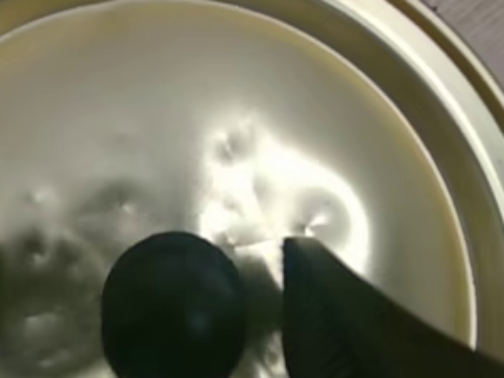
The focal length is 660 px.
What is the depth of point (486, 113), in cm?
14.1
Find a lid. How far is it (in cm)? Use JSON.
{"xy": [153, 89], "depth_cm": 13.9}
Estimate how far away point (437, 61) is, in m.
0.142
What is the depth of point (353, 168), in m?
0.139
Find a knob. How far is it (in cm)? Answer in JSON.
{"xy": [172, 316], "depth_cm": 10.9}
